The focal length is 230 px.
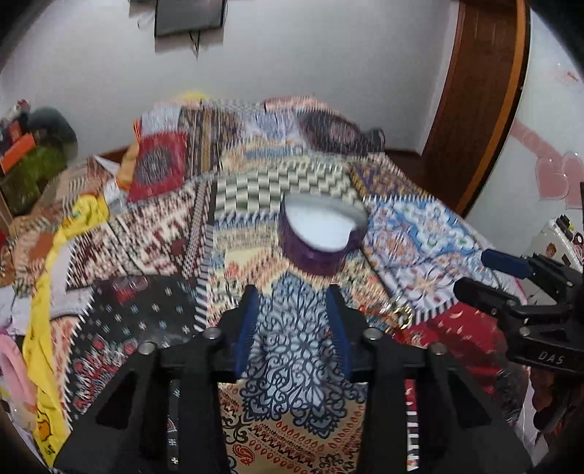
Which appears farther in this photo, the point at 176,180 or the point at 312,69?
the point at 312,69

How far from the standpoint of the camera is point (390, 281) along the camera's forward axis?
0.682ft

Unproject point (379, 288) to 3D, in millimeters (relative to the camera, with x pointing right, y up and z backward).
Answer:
(84, -52, -200)

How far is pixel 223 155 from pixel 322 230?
390 mm

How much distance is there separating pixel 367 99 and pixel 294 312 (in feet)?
5.899

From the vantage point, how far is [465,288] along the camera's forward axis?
123mm

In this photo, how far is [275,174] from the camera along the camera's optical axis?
0.316 m

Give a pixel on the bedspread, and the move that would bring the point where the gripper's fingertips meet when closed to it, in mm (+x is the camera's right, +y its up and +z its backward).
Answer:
[146, 248], offset (-169, 19, -89)

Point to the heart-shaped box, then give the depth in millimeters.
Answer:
(321,233), 215 millimeters

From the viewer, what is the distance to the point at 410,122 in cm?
170.9

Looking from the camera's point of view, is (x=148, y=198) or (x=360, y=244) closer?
(x=360, y=244)

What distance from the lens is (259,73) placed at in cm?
113.0

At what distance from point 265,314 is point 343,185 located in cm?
23.7

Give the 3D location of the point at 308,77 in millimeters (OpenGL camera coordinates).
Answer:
(103, 1054, -1232)

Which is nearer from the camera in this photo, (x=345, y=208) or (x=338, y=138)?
(x=345, y=208)

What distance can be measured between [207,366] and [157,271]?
17.3 cm

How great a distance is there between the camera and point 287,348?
152 mm

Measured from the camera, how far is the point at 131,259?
205 mm

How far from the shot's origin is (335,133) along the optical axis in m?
0.672
